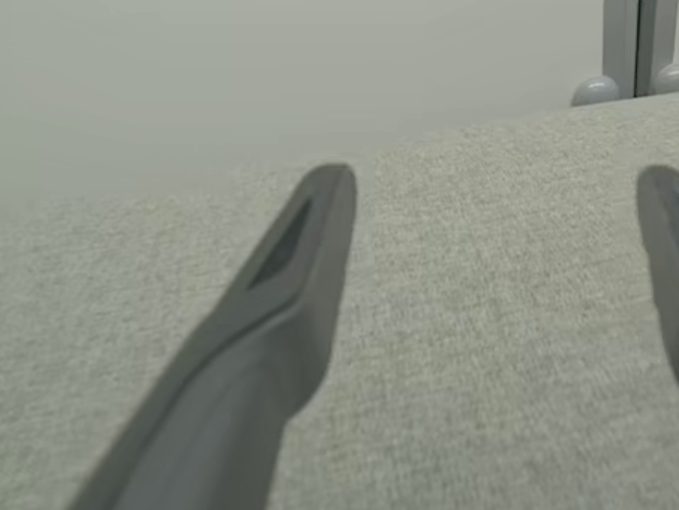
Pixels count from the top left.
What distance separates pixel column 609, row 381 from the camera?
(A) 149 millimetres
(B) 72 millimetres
A
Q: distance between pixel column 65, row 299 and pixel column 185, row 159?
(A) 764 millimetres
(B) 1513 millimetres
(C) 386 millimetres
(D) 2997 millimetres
C
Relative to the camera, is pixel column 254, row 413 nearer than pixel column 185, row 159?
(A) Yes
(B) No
A
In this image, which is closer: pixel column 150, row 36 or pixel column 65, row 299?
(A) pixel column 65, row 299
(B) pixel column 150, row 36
A
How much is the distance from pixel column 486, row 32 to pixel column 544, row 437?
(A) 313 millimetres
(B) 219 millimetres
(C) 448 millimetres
C
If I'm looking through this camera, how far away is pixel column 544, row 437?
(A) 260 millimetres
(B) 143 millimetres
B
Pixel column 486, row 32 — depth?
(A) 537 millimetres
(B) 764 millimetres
A
